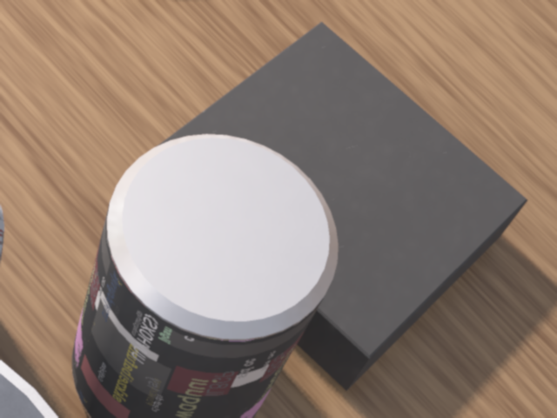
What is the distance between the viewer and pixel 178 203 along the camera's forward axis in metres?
0.412

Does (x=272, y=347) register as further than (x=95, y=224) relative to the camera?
No

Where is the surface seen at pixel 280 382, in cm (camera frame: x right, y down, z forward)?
(0.1, 6.7, 51.2)

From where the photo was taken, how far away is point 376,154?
54.0 centimetres

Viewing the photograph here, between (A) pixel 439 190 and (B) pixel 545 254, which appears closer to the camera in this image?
(A) pixel 439 190

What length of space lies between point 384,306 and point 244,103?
102 mm

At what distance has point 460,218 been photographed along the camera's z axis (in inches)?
21.00

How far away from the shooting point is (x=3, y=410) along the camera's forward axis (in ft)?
1.319

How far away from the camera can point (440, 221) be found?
53.0cm

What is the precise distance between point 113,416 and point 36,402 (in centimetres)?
8.4

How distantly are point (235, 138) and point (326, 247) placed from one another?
48mm

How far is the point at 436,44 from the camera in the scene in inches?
24.49

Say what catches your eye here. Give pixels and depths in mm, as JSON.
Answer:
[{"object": "can", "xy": [201, 281], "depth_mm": 400}]

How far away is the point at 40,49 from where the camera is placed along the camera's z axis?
22.29 inches

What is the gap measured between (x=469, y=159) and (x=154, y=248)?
0.192m

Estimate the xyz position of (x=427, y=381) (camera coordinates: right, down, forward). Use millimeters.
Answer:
(60, 69, 528)

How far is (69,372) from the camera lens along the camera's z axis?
1.619 feet
